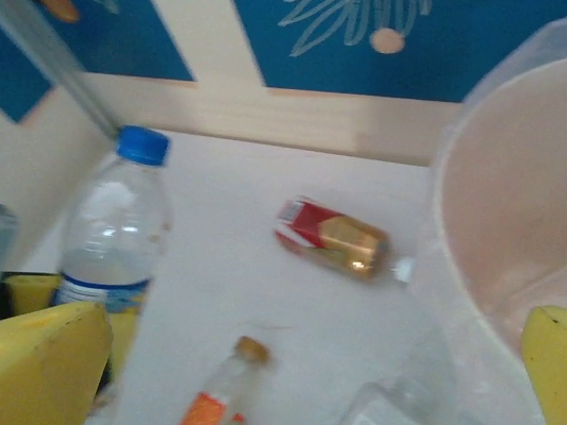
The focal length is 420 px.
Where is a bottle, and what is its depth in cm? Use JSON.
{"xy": [116, 230], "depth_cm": 26.3}
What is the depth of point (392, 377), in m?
0.462
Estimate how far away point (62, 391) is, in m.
0.079
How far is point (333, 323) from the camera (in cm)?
51.3
